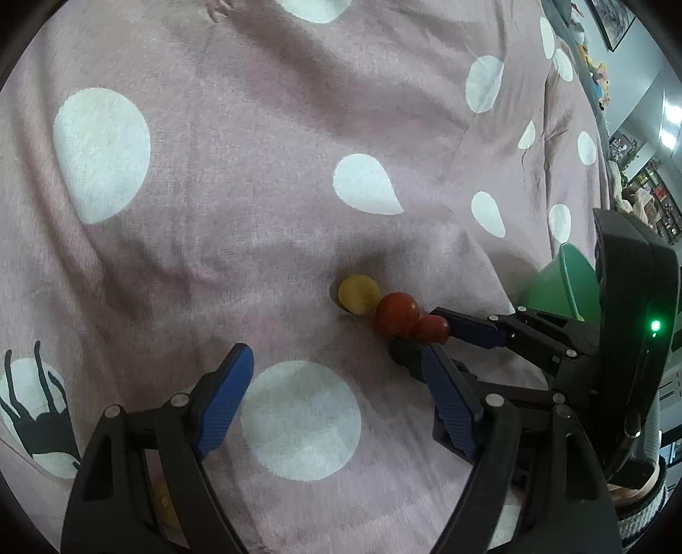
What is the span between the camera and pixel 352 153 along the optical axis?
0.199 metres

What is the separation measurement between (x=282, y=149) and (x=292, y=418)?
0.553 feet

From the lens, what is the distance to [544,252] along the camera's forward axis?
34.4cm

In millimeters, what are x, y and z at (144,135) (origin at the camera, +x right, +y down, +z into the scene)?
(-102, -74, 91)

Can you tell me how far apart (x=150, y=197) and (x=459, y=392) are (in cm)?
16.0

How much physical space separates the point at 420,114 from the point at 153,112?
206 mm

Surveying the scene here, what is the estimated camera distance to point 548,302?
0.173 m

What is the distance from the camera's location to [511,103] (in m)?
0.221

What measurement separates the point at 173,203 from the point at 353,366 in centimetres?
14.0

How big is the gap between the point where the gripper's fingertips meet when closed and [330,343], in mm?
28

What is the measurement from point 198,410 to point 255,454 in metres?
0.068

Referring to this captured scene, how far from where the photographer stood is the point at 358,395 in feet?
0.477

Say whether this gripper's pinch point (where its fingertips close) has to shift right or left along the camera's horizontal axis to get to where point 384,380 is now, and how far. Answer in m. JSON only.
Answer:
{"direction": "right", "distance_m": 0.028}

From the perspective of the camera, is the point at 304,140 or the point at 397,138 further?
the point at 397,138

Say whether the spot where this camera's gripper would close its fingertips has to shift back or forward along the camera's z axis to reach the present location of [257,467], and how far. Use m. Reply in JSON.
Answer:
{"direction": "back", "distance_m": 0.024}

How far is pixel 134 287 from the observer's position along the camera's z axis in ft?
0.349

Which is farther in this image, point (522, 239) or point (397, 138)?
point (522, 239)

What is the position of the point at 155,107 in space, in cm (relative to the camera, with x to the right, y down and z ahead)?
(-10.0, -9.2, 9.1)

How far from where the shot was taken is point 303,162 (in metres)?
0.172

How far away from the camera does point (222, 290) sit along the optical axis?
0.455 ft

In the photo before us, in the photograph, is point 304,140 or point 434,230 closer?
point 304,140

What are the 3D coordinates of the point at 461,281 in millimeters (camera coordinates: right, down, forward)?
(96, 2, 193)

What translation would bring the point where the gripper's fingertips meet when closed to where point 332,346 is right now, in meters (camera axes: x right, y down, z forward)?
(-0.005, 0.007, 0.026)

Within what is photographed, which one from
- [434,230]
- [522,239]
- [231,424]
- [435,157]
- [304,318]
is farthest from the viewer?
[522,239]

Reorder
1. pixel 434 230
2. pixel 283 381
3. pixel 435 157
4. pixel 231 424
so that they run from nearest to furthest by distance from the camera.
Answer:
pixel 231 424, pixel 283 381, pixel 434 230, pixel 435 157

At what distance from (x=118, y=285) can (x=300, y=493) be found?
147 mm

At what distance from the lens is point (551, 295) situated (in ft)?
0.564
